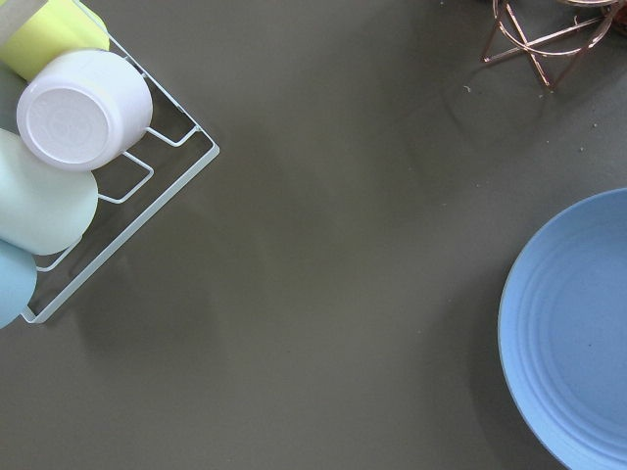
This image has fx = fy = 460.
closer to viewer the spot at pixel (197, 129) vs the spot at pixel (595, 228)	spot at pixel (595, 228)
distance from camera to the spot at pixel (85, 352) (cm)	39.7
viewer distance to the spot at pixel (291, 224) (cm)	39.3
the spot at pixel (382, 421) observed depth (cm)	35.8
the spot at pixel (414, 216) z-depth (cm)	38.1
the spot at pixel (218, 329) depth (cm)	38.6
the spot at pixel (291, 224) → the spot at pixel (85, 352) length (cm)	21.1
direct distance the spot at pixel (197, 129)–the spot at pixel (595, 228) (cm)	33.9
